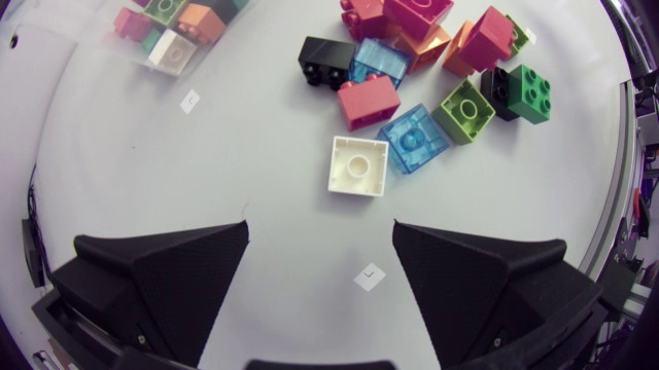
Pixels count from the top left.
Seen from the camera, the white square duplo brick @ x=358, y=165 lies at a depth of 137 millimeters.
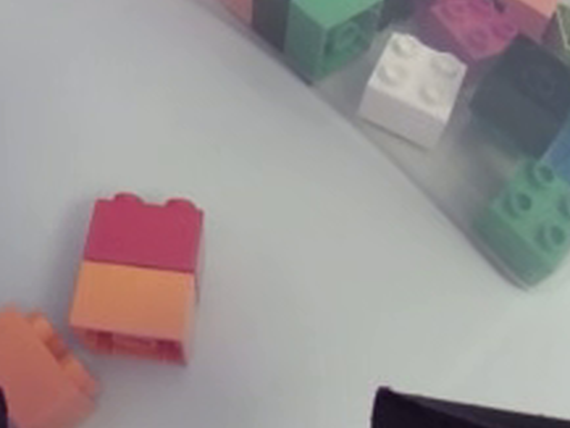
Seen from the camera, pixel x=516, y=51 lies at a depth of 136 millimeters.
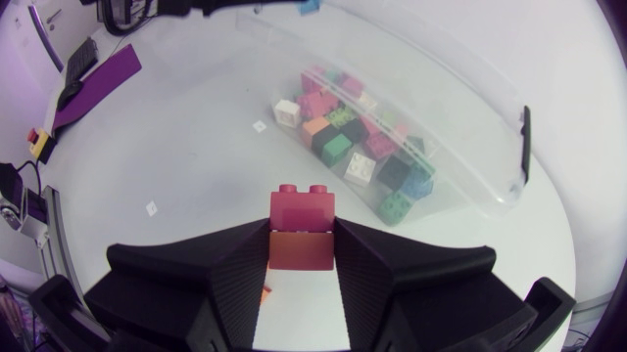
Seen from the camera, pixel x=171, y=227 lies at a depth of 242 millimeters.
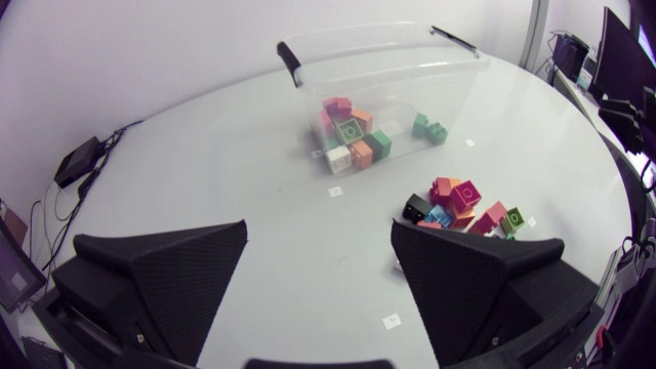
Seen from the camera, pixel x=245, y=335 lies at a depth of 215 millimeters.
